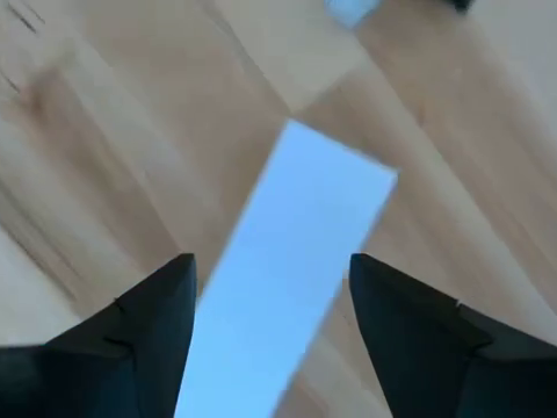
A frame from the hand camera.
> Say the depth of the spot at pixel (353,74). I need it in m.
0.164
> camera to the spot at pixel (248,121) distance pls
I need it in m.
0.162
> Please report the distance between the lens and the spot at pixel (65,121). I need it in m.
0.154
